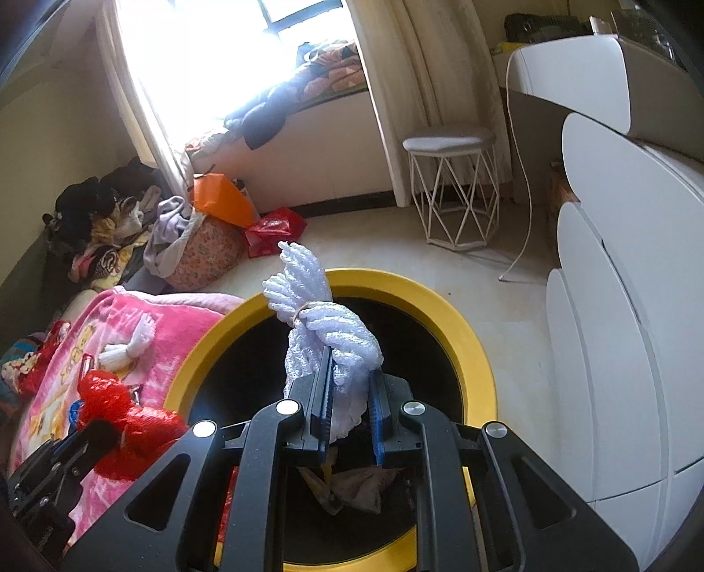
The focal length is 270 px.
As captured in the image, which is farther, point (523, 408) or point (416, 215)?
point (416, 215)

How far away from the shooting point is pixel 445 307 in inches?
7.34

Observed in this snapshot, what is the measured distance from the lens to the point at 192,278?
137.8 cm

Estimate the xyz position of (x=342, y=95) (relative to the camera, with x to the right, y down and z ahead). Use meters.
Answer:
(-0.041, -0.913, 1.034)

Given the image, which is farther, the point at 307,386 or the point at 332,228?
the point at 332,228

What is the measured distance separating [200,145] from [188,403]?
1.884 meters

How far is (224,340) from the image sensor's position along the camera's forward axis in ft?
0.826

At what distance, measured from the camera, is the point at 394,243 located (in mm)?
1186

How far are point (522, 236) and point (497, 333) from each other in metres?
0.506

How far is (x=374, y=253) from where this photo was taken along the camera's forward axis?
1.184 meters

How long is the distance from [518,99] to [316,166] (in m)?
1.084

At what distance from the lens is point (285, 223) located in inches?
57.89

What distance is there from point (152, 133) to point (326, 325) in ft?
6.542

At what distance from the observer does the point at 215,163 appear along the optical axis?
54.69 inches

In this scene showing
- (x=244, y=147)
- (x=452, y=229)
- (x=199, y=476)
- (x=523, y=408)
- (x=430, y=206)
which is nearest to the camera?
(x=199, y=476)

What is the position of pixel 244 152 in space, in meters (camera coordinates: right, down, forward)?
(-0.642, -0.824, 1.389)

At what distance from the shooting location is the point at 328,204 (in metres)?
1.544
